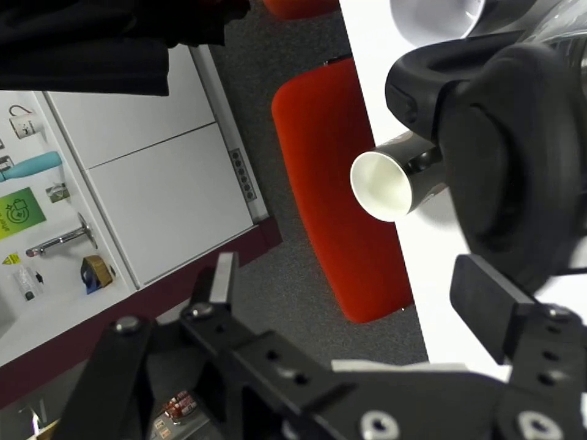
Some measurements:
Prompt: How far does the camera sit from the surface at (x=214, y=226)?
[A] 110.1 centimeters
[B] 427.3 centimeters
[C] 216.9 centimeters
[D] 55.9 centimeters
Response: C

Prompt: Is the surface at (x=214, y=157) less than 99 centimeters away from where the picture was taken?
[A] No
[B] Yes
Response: A

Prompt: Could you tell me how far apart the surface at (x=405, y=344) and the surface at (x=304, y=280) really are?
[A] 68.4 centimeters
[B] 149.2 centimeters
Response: A

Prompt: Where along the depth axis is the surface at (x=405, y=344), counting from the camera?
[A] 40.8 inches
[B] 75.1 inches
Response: B

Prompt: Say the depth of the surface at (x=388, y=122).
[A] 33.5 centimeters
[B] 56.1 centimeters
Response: B

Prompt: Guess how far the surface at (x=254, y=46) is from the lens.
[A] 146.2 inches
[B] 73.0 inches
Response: B

